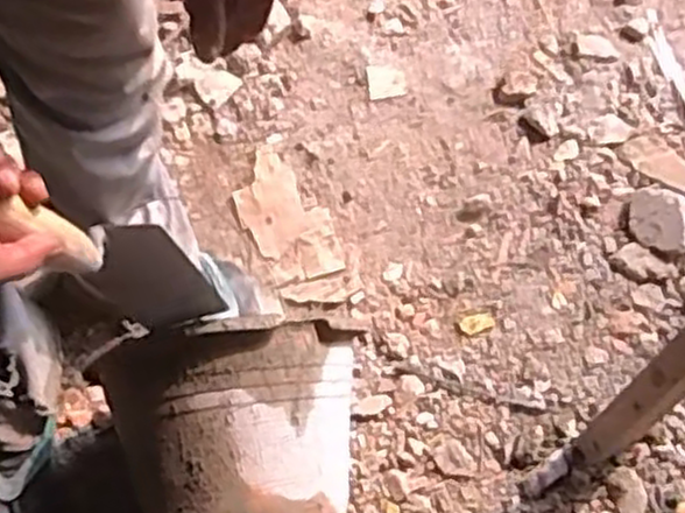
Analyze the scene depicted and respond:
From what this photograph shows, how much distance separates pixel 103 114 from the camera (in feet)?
2.543

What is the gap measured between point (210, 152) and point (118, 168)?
1.089ft

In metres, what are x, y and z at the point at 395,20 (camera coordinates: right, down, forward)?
(0.075, -0.318, 1.242)

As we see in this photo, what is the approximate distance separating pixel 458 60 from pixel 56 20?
0.657 meters

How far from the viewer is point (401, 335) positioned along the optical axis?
105.5 cm

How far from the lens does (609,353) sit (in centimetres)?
101.8

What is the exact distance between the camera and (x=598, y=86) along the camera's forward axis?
1.177 m

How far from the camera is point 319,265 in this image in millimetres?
1092

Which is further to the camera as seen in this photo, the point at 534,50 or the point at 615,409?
the point at 534,50

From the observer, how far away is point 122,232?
0.698 meters

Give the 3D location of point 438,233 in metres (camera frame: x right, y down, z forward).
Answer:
(0.122, -0.026, 1.107)

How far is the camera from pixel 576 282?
3.493ft

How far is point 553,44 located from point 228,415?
0.718m

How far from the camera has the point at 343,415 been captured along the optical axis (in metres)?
0.854

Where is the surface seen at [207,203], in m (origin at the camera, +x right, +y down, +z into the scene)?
(-0.167, -0.063, 1.140)

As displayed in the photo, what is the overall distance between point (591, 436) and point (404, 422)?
20.9cm

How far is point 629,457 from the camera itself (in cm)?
95.4

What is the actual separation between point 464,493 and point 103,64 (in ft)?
1.873

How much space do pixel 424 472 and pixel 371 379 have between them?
127 millimetres
